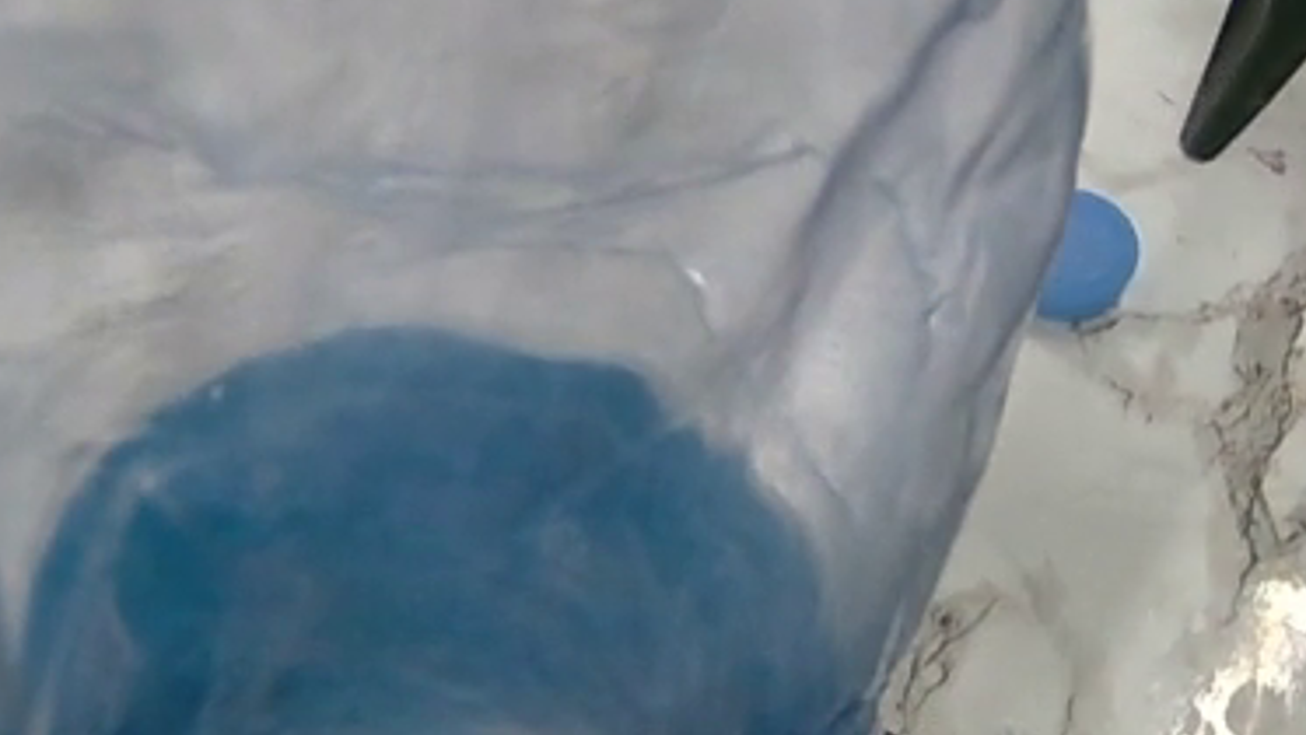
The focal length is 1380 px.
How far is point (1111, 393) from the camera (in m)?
0.34
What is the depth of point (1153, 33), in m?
0.37
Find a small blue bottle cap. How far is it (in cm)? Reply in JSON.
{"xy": [1101, 250], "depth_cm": 33.8}
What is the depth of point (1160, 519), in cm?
32.3
